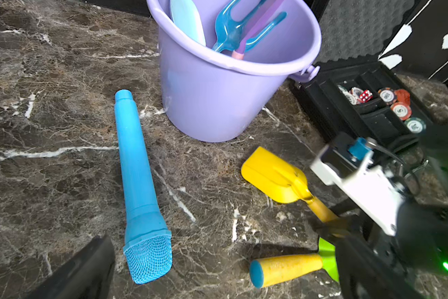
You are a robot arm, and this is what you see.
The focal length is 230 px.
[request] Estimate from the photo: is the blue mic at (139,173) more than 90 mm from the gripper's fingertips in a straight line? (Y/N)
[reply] Y
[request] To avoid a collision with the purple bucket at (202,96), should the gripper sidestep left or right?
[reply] right
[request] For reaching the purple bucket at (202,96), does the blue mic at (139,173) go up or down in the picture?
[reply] up
